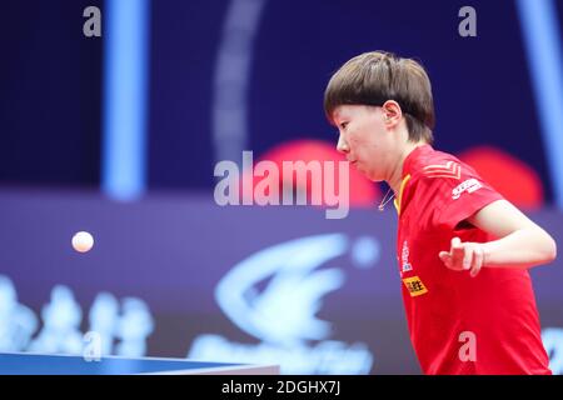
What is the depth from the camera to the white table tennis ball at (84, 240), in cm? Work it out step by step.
Edges: (71, 242), (94, 242)
True size across the view ≈ 8.3 cm
Size in the image = 94 - 71 = 23 px
Focal length ≈ 1910 px
Depth = focal length · true size / size in the image = 1910 · 8.3 / 23 = 689.3 cm
